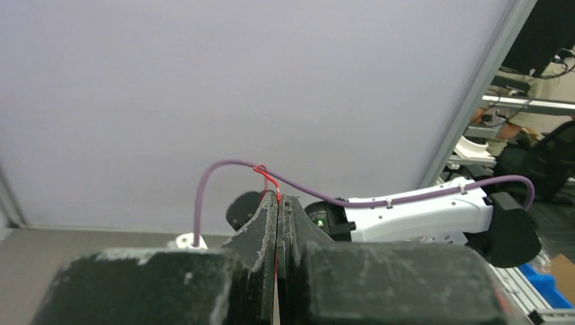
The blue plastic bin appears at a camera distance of thirty-one inches.
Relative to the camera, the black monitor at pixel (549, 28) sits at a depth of thirty inches.
